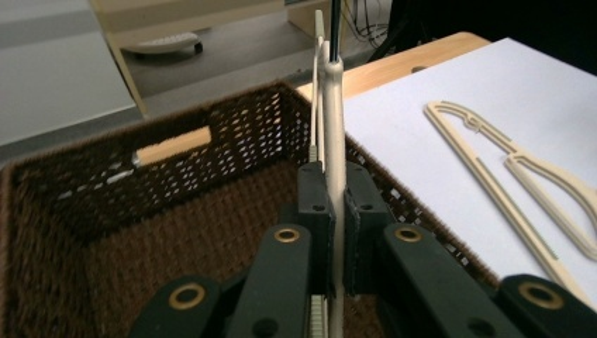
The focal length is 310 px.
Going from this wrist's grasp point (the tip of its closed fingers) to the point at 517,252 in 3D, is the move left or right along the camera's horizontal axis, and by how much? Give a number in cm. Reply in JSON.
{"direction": "right", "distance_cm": 23.1}

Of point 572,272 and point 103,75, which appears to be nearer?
point 572,272

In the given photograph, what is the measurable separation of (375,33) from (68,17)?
1642mm

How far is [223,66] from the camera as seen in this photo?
172.8 centimetres

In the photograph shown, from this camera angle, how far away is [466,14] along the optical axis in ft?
4.17

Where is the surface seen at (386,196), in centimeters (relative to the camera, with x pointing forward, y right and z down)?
(24.9, 7.1, 2.2)

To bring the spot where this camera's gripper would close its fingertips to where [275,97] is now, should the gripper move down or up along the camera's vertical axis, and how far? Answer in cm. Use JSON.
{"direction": "up", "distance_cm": 8.8}

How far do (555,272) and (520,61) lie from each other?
483 mm

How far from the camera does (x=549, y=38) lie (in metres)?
1.01

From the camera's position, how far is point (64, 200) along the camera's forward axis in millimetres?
282

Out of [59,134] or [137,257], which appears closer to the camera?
[137,257]

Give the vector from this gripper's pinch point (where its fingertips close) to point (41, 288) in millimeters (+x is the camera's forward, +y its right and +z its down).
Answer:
(101, -191, 77)

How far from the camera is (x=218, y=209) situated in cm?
35.7

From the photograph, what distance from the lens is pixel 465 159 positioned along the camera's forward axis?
423mm

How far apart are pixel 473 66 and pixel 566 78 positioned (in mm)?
169

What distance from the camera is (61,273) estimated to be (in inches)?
9.84

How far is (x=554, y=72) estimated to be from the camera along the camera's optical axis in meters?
0.59

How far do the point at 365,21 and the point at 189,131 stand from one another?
1.92 meters

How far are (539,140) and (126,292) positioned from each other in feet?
1.91

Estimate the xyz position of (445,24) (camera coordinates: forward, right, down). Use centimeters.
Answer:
(139.4, 67.4, -66.4)

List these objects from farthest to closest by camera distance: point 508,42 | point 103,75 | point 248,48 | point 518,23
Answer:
point 248,48 > point 103,75 > point 518,23 > point 508,42

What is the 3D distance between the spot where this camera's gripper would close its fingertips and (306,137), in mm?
234

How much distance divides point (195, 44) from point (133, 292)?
5.751 feet

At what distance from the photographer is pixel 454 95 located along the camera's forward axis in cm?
53.4

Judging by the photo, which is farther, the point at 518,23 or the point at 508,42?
the point at 518,23

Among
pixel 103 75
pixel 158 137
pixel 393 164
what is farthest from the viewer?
pixel 103 75

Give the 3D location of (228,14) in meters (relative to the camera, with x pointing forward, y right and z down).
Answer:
(1.378, -0.317, -0.700)
